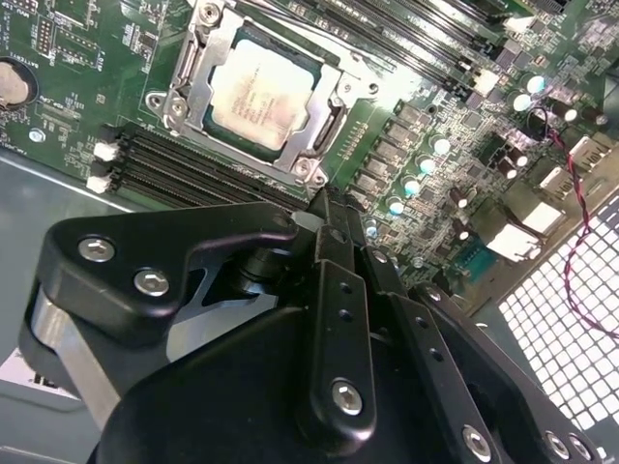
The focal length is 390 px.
From this vantage point, how far off is point (35,66)? Give it in meters. Round it. Leave out the unit.

0.18

How far does the camera sit from point (309,211)? Give it in meters. Round it. Leave out the unit.

0.16

Estimate how far from the lens point (556,161) is. Give it in meters. Round it. Leave out the unit.

0.20

How far back from the lens is point (573,439)? Give it in meters. Round it. Leave out the unit.

0.08

the depth at point (164,301)? Give it in meters. Round it. Leave out the unit.

0.07

Please report the distance between the lens and point (543,336). Give it in meters. Round it. Leave out the unit.

0.18

Calculate the distance from point (543,336) to point (164,301). Give it in meters. Round it. Leave out the unit.

0.18

Work out how far point (61,109) is from the camera's viewpoint. Give it in meters. Round it. Leave out the unit.

0.20

